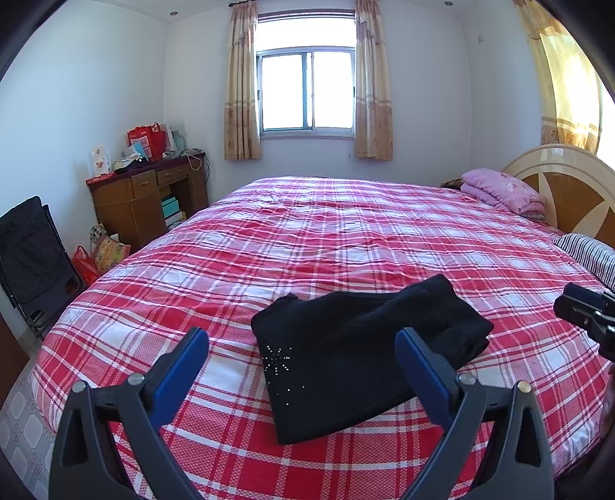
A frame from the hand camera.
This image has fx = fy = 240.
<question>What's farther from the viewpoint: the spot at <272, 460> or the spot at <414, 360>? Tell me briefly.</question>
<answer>Probably the spot at <272, 460>.</answer>
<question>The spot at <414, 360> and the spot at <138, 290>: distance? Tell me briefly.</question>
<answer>approx 40.7 centimeters</answer>
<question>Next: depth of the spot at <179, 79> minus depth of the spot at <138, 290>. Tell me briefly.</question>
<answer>The spot at <179, 79> is 147.2 centimeters farther back.</answer>
